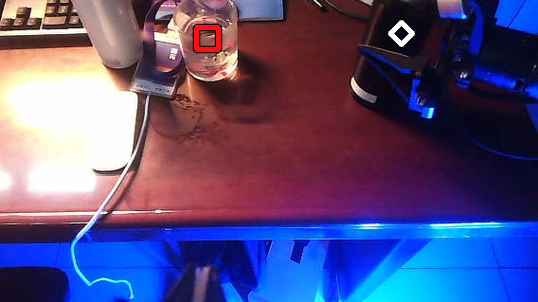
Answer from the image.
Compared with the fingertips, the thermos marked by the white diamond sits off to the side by 165 mm to the right.
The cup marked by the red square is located 428 mm from the end effector's fingertips.
